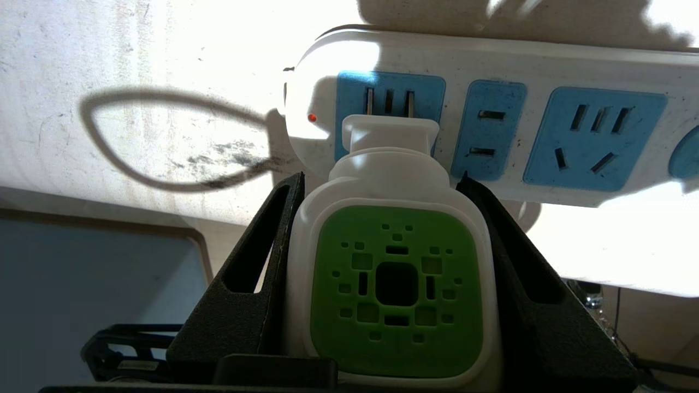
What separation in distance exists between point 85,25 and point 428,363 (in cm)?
18.3

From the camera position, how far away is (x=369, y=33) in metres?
0.12

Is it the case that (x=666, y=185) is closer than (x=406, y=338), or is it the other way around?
(x=406, y=338)

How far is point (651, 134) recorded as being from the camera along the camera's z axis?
0.12 m

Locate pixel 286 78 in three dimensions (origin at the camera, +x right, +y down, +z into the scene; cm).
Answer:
(-2.6, -5.2, 15.0)

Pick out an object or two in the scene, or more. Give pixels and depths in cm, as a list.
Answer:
- power strip (545, 65): 11.7 cm

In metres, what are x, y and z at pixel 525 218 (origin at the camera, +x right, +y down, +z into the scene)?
(0.084, 0.008, 0.168)

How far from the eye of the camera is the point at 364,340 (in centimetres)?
7.3

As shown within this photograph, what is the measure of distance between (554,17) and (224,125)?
0.460 feet

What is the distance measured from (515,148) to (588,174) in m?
0.03

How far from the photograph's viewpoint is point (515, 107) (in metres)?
0.12

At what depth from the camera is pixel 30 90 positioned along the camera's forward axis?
0.550 ft

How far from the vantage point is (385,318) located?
2.98 inches

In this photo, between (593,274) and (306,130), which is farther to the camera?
(593,274)

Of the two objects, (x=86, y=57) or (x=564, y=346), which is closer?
(x=564, y=346)

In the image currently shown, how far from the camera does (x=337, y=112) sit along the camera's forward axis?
133mm

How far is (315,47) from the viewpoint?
0.12 m

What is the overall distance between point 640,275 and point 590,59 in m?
0.13
